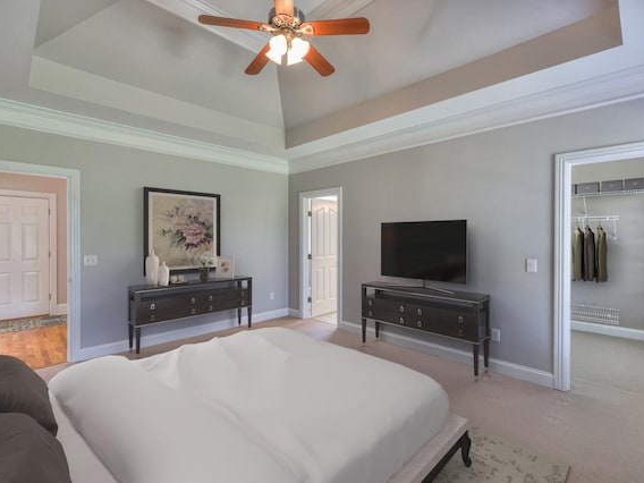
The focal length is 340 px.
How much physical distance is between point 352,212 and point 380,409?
3.39 meters

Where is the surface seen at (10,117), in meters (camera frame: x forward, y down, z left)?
(3.19, -1.18, 2.97)

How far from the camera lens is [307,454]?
1.21 meters

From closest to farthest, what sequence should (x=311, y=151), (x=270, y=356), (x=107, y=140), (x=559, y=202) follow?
1. (x=270, y=356)
2. (x=559, y=202)
3. (x=107, y=140)
4. (x=311, y=151)

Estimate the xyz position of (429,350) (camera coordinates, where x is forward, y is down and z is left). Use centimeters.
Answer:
(388, 127, -124)

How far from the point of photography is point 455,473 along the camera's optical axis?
194 centimetres

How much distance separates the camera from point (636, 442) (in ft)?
7.39

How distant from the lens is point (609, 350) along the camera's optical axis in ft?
13.0

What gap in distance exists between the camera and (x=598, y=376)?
327 cm

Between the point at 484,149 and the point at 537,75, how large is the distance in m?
0.91

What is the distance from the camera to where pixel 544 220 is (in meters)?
3.09

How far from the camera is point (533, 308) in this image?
317 centimetres

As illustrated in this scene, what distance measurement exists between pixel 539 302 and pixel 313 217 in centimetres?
339

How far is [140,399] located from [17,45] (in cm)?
256

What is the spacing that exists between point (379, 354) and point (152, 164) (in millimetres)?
3563

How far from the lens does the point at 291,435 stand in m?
1.30

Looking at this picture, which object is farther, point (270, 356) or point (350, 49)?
point (350, 49)

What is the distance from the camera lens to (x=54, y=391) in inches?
67.5

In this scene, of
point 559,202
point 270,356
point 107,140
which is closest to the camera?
point 270,356

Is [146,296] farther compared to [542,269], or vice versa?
[146,296]

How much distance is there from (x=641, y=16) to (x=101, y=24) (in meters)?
3.80

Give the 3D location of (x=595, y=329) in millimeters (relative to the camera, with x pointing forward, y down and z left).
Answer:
(4619, 1207, -3756)
